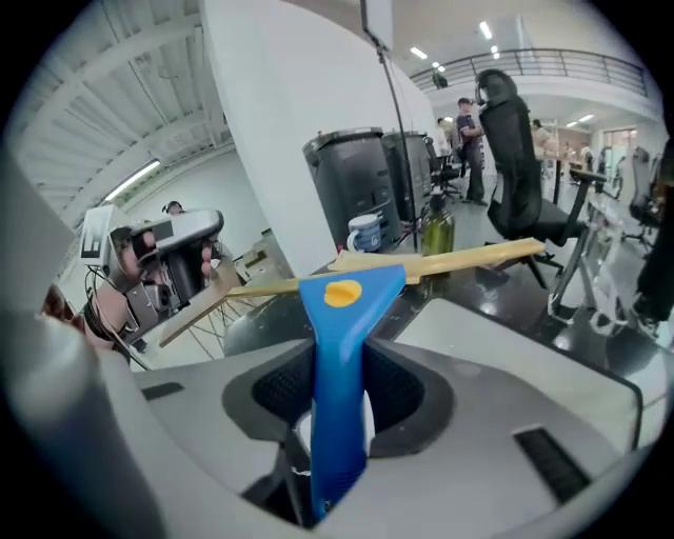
Q: By how much does the camera's distance to point <351, 160> exceed its distance to point <288, 170>? Tell me briefly.
A: 29.0 cm behind.
Q: Depth check: which is nearer the camera, the squeegee at <339, 317> or point <380, 144>? Tell me briefly.
A: The squeegee at <339, 317> is closer.
Q: How far is point <409, 295> away from the squeegee at <339, 317>? Tell me briefly.
A: Looks like 22.1 cm.
Q: I want to know how far point <409, 295> is from the camera. Tell me briefly.
A: Roughly 28.1 cm from the viewpoint.
Q: Pick the nearer of point <230, 182> and point <399, 298>. Tell me briefly.
A: Should be point <399, 298>.
Q: What is the distance between point <288, 170> and point <230, 182>, measured point to point? Tell me briefly.
A: The distance is about 370.3 cm.
Q: How far back from the lens is point <410, 125>? Tell me briefly.
A: The depth is 205.3 cm.
Q: How far off is point <399, 298> from point <410, 125>? Tell me briefly.
A: ~318.6 cm
